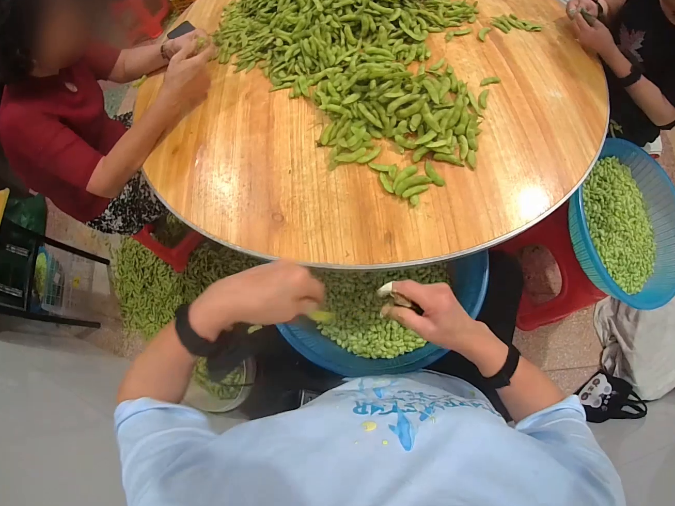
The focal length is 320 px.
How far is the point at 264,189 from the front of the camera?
475 millimetres

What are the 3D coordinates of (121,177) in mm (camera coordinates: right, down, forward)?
(-434, -145, 515)

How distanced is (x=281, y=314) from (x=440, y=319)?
17.4 centimetres

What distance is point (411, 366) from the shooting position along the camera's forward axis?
1.648 feet

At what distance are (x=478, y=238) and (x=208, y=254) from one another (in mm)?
1048

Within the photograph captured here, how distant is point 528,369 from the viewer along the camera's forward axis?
0.334m

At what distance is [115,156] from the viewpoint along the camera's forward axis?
1.591 ft

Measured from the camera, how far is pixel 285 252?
0.444 meters

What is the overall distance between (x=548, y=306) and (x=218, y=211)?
880 millimetres

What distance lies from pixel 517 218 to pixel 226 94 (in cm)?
56.1

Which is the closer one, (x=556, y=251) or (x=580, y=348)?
(x=556, y=251)

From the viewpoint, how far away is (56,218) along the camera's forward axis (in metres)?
1.578

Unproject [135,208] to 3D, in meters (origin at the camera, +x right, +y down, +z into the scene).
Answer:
(-0.578, -0.119, 0.770)

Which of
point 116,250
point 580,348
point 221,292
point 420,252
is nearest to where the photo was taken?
point 221,292

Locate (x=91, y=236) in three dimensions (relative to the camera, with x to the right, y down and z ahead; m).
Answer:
(-1.506, -0.080, 1.507)

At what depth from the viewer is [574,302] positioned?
674 millimetres

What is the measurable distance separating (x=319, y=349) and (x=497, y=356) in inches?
12.29

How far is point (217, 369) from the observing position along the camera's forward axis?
33.2cm

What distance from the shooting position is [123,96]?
1.650 metres

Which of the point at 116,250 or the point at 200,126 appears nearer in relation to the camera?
the point at 200,126

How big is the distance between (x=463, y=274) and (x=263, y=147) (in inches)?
17.62

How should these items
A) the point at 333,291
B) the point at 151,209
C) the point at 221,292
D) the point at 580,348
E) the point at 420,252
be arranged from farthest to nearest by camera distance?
1. the point at 580,348
2. the point at 151,209
3. the point at 333,291
4. the point at 420,252
5. the point at 221,292
